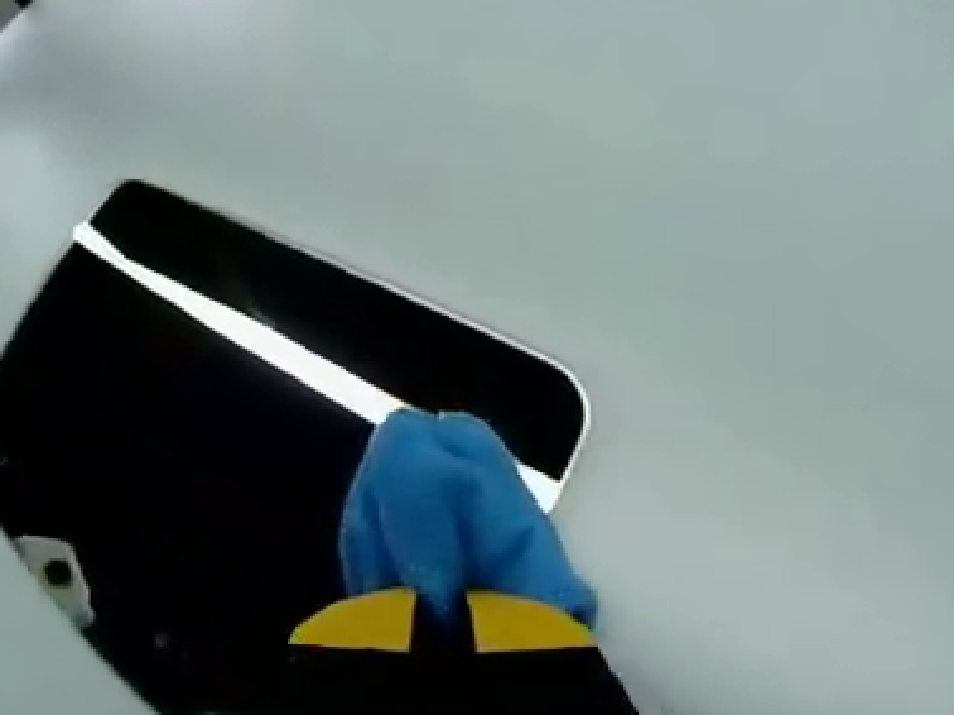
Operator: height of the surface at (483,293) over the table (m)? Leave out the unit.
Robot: 0.000
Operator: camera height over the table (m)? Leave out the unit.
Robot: 0.147
